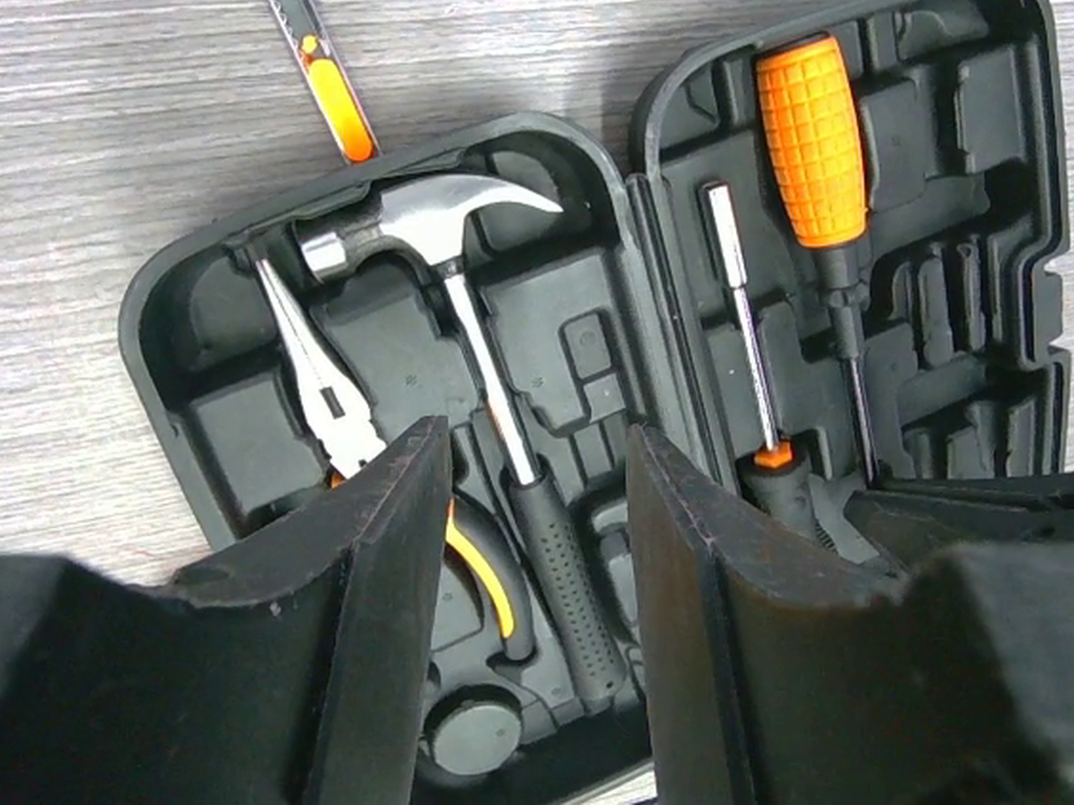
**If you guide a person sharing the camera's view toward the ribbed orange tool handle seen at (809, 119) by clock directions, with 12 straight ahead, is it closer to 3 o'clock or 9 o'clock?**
3 o'clock

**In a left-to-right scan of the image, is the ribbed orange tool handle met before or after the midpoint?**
after

